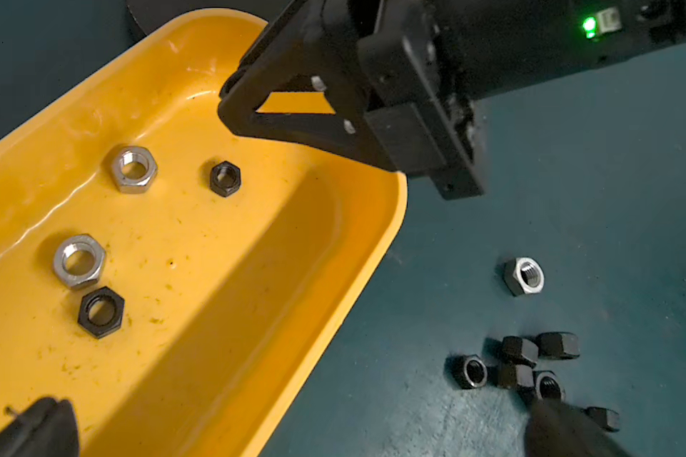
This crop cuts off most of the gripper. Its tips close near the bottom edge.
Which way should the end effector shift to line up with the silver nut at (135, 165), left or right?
Hmm, left.
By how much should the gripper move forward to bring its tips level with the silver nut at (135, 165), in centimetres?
18.9 centimetres ahead.
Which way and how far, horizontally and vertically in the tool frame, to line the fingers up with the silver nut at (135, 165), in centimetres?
The alignment correction needed for the silver nut at (135, 165) in the end effector's frame is 9.8 centimetres left and 4.4 centimetres down.
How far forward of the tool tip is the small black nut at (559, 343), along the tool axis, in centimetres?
About 16.3 centimetres.
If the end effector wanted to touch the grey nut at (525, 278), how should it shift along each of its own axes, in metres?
The fingertips will meet the grey nut at (525, 278) after a gripper-frame move of 0.162 metres right, 0.143 metres down and 0.211 metres forward.
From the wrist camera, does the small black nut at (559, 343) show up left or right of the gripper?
I'm going with right.
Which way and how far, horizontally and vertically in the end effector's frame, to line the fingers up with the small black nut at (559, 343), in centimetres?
Move the gripper 16.6 centimetres right and 15.2 centimetres down.
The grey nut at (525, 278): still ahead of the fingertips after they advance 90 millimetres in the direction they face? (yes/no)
Yes.
